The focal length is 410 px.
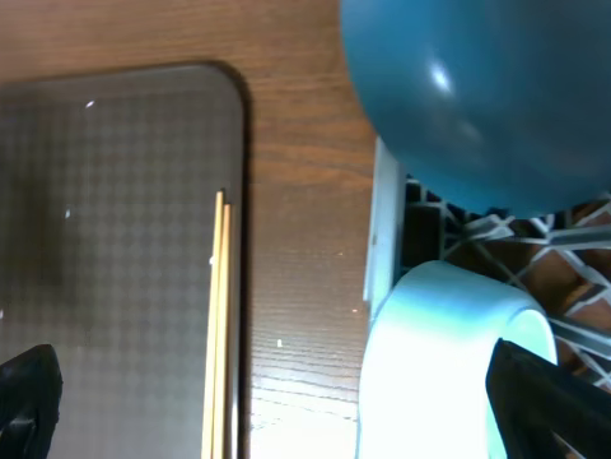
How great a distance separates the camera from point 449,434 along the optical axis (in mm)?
176

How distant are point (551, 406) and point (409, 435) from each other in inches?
4.54

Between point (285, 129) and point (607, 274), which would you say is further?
point (285, 129)

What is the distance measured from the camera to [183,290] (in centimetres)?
32.9

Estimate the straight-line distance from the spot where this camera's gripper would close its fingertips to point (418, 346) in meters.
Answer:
0.109

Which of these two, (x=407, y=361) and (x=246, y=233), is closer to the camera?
(x=407, y=361)

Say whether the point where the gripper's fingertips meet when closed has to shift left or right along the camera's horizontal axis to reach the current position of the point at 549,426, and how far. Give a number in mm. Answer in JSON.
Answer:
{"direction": "right", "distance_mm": 55}

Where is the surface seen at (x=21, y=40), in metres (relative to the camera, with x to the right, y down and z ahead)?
(-0.276, -0.184, 0.379)

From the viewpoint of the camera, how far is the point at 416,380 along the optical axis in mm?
182

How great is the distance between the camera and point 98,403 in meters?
0.335

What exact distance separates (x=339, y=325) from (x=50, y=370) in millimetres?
242

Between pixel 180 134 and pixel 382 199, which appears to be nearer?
pixel 382 199

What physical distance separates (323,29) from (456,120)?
0.190 metres

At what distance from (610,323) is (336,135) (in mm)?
219

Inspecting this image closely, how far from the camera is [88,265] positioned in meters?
0.346

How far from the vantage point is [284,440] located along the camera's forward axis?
30.9 cm

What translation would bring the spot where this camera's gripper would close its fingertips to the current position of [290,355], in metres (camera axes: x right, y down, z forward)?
(-0.005, 0.060, 0.218)

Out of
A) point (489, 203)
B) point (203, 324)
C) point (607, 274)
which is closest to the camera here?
point (489, 203)

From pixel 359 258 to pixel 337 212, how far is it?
3.8cm

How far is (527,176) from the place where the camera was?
19.5 cm

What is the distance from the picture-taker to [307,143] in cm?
32.3

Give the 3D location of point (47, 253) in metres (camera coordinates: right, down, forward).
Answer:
(-0.231, 0.021, 0.354)

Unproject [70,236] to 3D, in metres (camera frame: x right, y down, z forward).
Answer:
(-0.208, 0.006, 0.351)

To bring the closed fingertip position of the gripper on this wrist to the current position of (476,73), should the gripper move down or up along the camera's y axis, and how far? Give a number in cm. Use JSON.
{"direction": "up", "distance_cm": 9.9}

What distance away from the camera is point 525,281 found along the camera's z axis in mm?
285

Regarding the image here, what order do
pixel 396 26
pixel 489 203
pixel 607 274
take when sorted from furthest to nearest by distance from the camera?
pixel 607 274 → pixel 489 203 → pixel 396 26

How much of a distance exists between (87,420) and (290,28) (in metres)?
0.366
